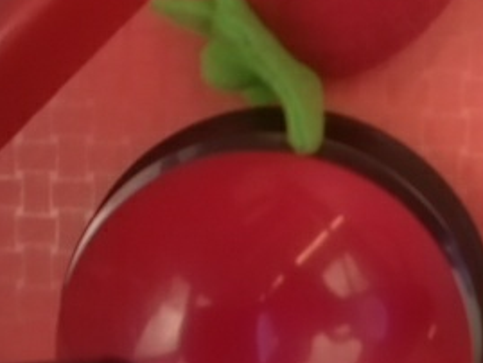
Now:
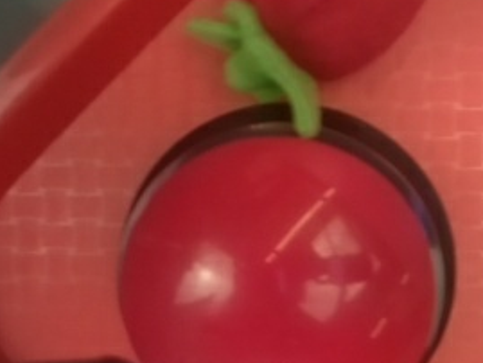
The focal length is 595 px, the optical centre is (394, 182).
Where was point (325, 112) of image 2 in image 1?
[331, 120]
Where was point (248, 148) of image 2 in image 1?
[225, 164]
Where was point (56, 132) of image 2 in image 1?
[5, 136]
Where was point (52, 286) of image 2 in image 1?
out of view
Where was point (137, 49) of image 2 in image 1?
[104, 35]
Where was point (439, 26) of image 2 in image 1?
[482, 11]
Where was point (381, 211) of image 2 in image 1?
[402, 254]
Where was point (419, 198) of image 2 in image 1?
[453, 235]
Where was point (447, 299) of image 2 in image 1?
out of view
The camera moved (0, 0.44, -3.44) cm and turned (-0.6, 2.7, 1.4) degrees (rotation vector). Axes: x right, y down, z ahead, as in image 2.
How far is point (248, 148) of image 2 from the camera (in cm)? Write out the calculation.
Same point in image 1: (225, 164)
Lens distortion: small
Corrected for the turn = (225, 164) rotated by (0.6, -2.7, -1.4) degrees = (194, 162)
Disparity in x = 194 − 248 = -54 px
Pixels from centre = 194 − 394 = -200 px
Depth = (focal length × move right − pixels from centre × move ahead) / disparity = (595 × 0 − (-200) × (-3.44)) / (-54) = (0 − 688) / (-54) = -688 / (-54) = 12.7 cm
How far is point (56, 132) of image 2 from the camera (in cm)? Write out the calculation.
Same point in image 1: (5, 136)
Lens distortion: too large to triangulate
Depth by eye ≈ 15.5 cm
